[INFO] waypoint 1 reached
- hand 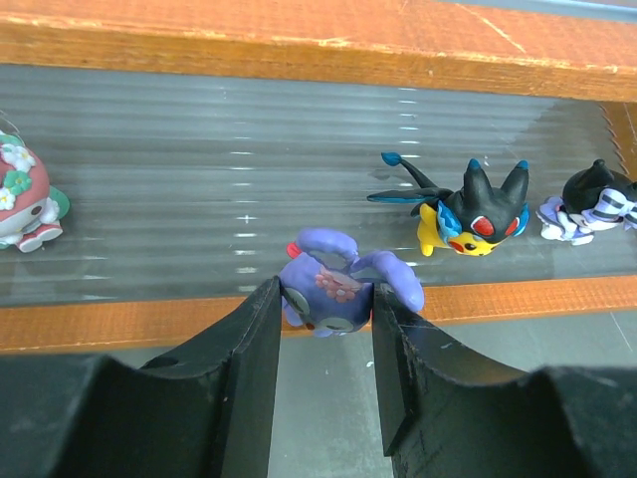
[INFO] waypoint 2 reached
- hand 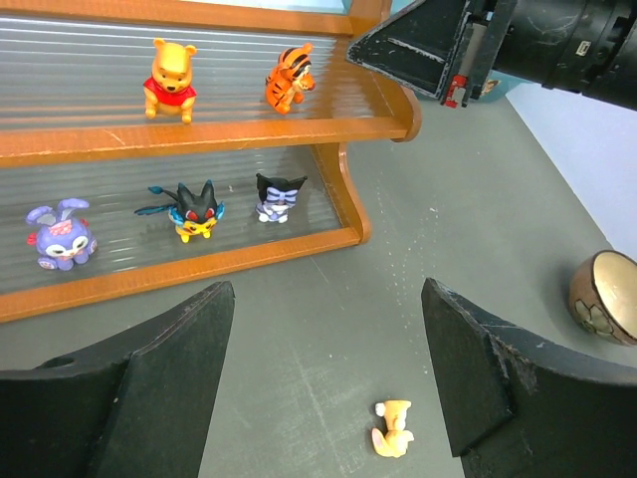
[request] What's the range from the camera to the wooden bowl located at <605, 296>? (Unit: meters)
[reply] 0.506 metres.
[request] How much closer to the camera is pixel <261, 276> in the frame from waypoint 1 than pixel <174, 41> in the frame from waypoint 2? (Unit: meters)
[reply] 0.093 metres.
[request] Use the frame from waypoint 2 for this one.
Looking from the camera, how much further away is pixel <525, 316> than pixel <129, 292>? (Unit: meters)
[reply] 0.175 metres.
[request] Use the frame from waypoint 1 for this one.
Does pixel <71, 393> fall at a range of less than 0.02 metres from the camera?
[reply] No.
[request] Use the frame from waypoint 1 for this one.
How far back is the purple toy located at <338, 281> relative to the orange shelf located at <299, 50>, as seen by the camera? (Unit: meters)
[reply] 0.056 metres.
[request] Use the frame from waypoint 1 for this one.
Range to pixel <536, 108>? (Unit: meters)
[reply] 0.287 metres.
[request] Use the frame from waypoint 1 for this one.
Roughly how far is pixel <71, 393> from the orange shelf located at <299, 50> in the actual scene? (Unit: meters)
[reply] 0.063 metres.
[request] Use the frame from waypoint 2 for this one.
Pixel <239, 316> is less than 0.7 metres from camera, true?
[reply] Yes.
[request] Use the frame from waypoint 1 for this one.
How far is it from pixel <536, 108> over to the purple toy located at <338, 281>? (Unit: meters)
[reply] 0.249 metres.
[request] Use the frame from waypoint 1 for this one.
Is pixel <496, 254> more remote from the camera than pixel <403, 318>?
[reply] Yes.
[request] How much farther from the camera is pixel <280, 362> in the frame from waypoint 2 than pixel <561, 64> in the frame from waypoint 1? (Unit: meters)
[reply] 0.289 metres.
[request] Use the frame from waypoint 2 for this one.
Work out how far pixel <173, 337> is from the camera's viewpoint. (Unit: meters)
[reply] 0.093 metres.
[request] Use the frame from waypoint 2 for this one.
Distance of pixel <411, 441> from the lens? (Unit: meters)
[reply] 0.382 metres.
